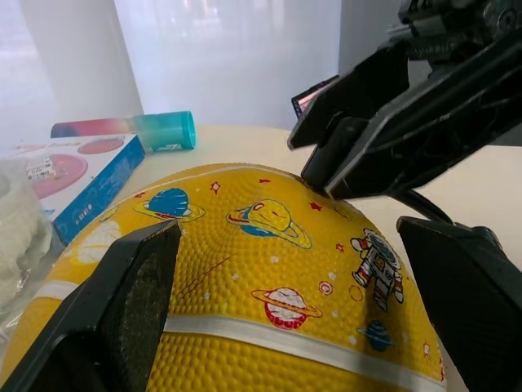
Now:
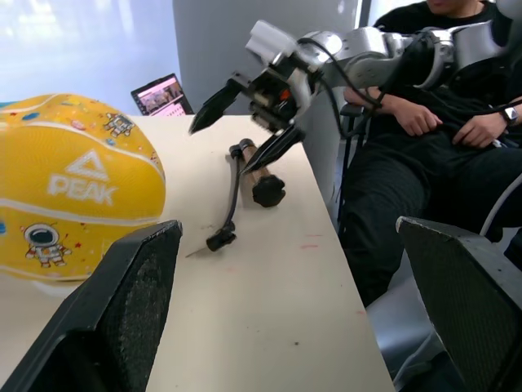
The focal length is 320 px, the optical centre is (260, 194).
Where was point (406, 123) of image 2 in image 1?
out of view
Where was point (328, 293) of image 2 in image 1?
out of view
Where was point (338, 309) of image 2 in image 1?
out of view
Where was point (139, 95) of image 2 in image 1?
[299, 103]
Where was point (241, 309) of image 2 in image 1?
out of view
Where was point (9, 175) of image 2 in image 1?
out of view
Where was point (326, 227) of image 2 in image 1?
out of view
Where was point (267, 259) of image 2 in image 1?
out of view
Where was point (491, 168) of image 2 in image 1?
out of view
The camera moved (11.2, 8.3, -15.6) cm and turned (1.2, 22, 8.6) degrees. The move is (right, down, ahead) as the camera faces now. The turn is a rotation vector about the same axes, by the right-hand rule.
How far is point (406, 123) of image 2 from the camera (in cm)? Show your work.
In image 1: out of view, so can't triangulate
Depth by eye ≈ 93.0 cm
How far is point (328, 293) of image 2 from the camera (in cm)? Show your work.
In image 1: out of view, so can't triangulate
Depth by eye ≈ 30.3 cm
